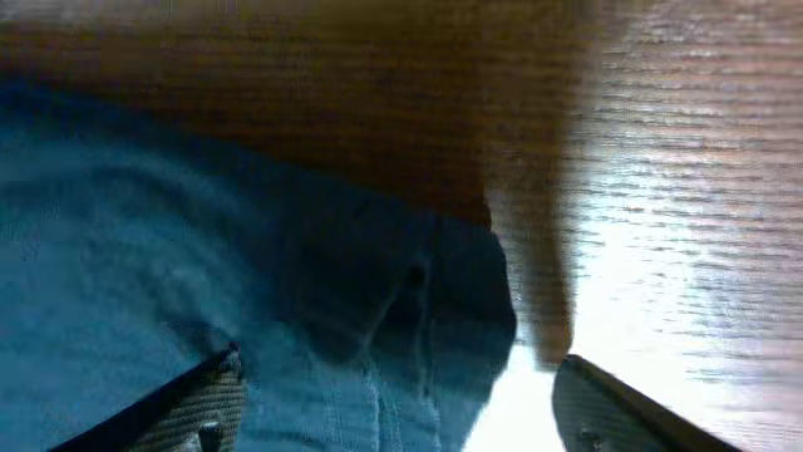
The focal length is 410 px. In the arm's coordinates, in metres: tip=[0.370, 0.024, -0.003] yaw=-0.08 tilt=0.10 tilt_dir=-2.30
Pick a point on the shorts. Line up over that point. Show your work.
Shorts: at (227, 252)
Where the gripper would land: (397, 374)
Gap right in the image ≈ -0.035 m
Gap up in the image ≈ 0.031 m
Image right, in the arm's axes = (cos(yaw), sin(yaw)) = (cos(-0.08), sin(-0.08)) = (0.997, -0.080)
Image up, in the arm's axes = (-sin(yaw), cos(yaw)) = (0.080, 0.997)
Move = gap right × image right + gap up × image up = -0.035 × (0.997, -0.080) + 0.031 × (0.080, 0.997) = (-0.032, 0.034) m
New position = tip + move = (0.370, 0.024) + (-0.032, 0.034) = (0.338, 0.058) m
Distance to move = √((-0.032)² + 0.034²) = 0.047 m
Lined up to begin with (within 0.02 m)? 0.047 ≥ 0.02, so no
